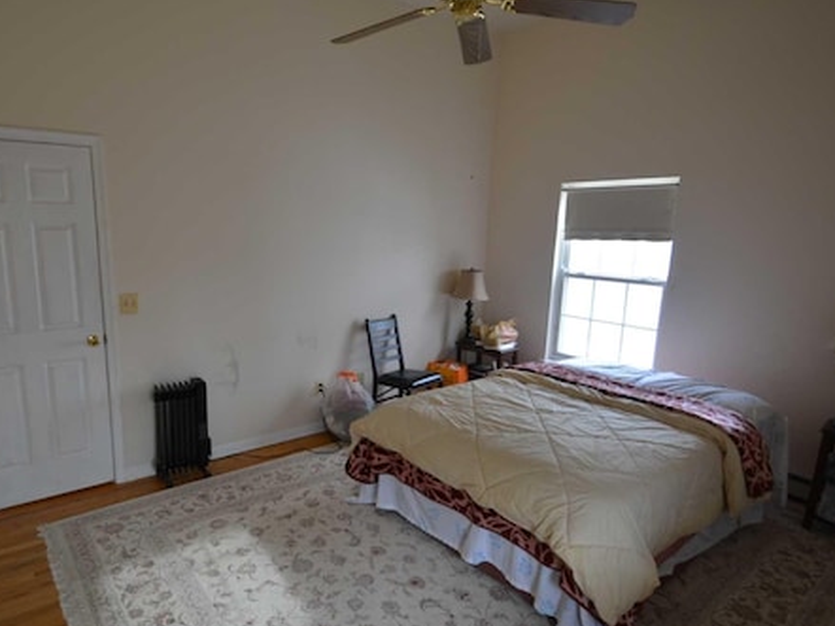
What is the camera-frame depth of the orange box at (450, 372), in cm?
428.7
